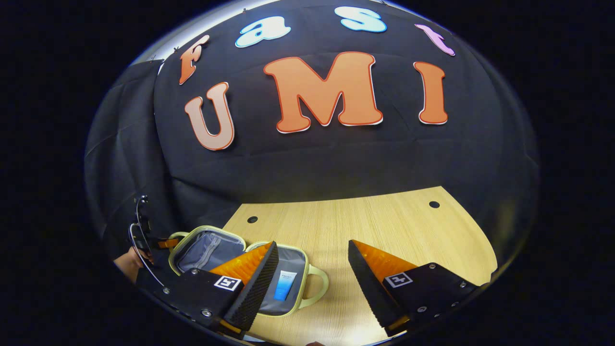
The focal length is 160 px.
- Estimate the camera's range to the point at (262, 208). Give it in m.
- approx. 0.783 m
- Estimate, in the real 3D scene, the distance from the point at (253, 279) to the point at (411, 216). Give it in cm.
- approx. 66.2 cm
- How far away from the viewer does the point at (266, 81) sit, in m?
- approx. 0.419 m
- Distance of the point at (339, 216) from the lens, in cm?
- approx. 64.1 cm
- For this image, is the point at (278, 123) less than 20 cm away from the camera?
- no
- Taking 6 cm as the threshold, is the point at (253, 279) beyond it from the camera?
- yes
